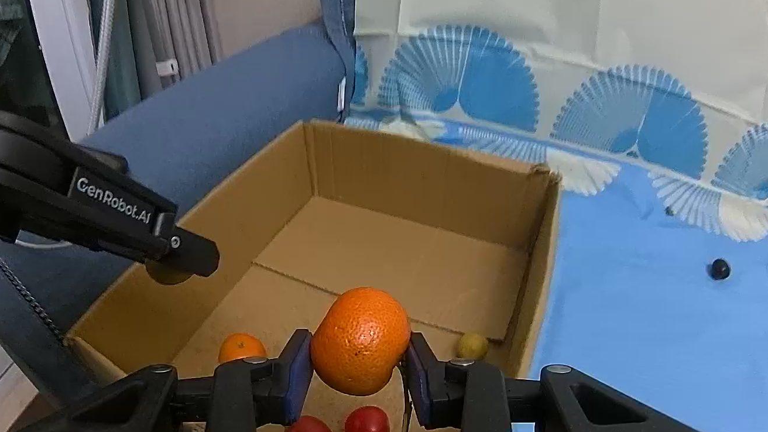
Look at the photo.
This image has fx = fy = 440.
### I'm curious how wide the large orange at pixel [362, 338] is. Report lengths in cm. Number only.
2.5

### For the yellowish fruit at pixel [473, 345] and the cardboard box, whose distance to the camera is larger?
cardboard box

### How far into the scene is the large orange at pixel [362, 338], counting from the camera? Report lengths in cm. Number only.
12.1

